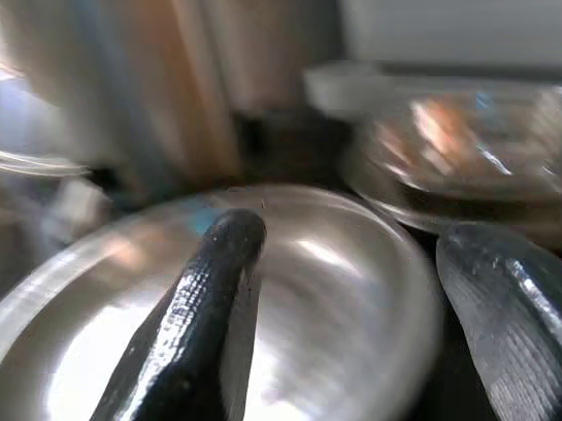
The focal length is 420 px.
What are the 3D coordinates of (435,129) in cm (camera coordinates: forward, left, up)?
(28.0, -10.7, 5.6)

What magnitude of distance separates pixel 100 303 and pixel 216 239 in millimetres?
173

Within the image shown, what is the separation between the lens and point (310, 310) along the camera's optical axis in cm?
19.8

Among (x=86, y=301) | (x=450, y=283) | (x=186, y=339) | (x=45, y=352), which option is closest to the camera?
(x=186, y=339)

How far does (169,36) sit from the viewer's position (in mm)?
303

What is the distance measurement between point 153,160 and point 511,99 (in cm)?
26.6

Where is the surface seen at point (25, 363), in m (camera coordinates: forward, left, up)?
(0.182, 0.112, -0.067)

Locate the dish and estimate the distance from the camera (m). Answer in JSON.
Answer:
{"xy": [304, 287], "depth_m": 0.211}

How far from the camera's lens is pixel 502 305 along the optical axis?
0.223ft

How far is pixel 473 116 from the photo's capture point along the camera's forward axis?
27.8cm

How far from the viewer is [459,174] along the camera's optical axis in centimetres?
26.5

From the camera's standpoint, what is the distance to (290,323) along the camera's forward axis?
19.4 centimetres

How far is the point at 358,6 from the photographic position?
482mm

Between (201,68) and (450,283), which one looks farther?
(201,68)

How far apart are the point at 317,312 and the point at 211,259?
132 mm

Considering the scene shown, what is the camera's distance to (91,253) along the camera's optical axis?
0.778 feet

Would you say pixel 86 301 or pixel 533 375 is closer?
pixel 533 375

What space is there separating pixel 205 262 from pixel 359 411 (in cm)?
8.0
